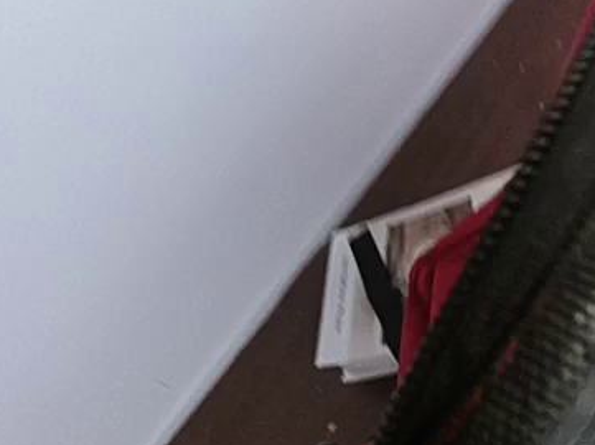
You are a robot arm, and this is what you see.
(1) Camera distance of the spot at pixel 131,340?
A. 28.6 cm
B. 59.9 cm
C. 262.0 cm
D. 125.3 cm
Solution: B.
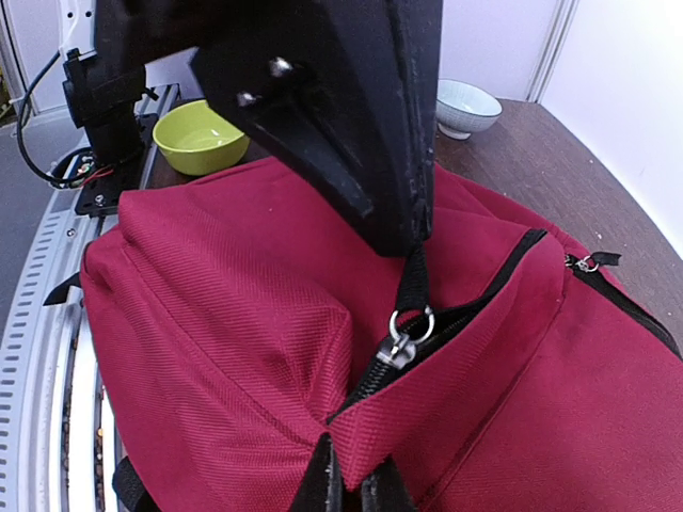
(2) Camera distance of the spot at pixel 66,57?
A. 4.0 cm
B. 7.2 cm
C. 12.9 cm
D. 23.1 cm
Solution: D.
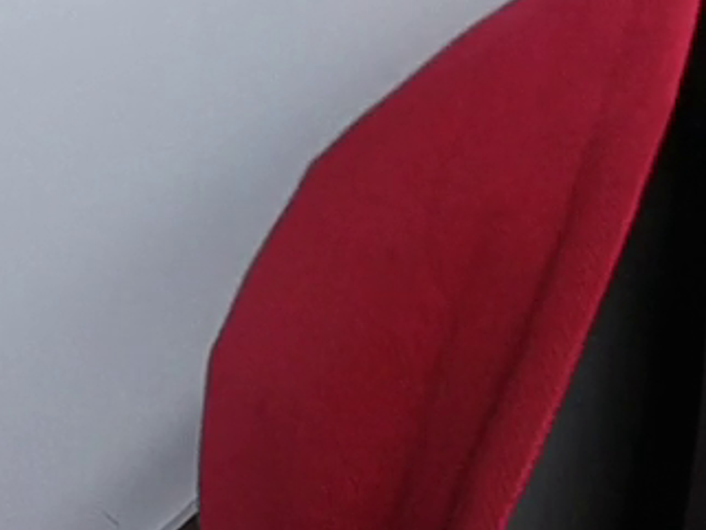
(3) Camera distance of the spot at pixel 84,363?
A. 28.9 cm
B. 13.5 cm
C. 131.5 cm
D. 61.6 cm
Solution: D.
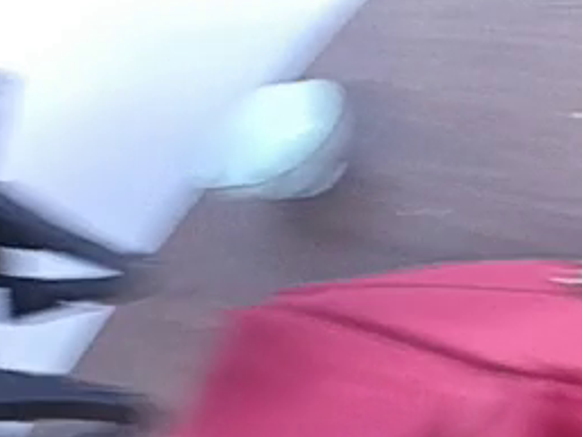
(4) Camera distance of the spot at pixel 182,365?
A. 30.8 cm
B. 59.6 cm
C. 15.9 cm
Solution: B.
